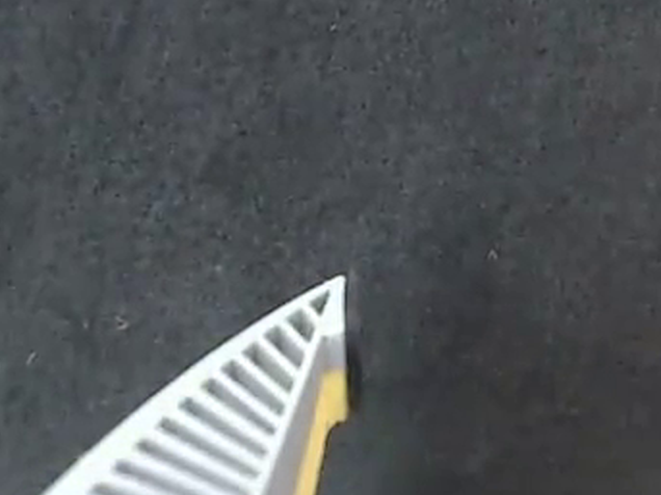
Please compute the straight-line distance between the surface at (103, 33) and the surface at (56, 465).
(A) 4.9 cm (B) 8.1 cm
=> (B) 8.1 cm
Does the surface at (56, 465) lie beyond 34 cm of the camera?
(A) No (B) Yes
=> (A) No
I want to know how far the surface at (266, 66) is from the surface at (176, 83).
(A) 3.6 cm (B) 1.8 cm
=> (B) 1.8 cm
9 cm: is the surface at (266, 66) farther than that from the camera?
(A) Yes (B) No
=> (A) Yes
What's the camera depth reading for the surface at (103, 33)?
(A) 55.1 cm (B) 97.7 cm (C) 31.1 cm (D) 17.5 cm
=> (D) 17.5 cm
Looking at this photo, is the surface at (266, 447) or the surface at (226, 18) farther from where the picture was taken?
(A) the surface at (226, 18) (B) the surface at (266, 447)
=> (A) the surface at (226, 18)
How far from the camera would you say the surface at (176, 83) is?
(A) 37.9 cm (B) 17.4 cm (C) 82.8 cm
=> (B) 17.4 cm
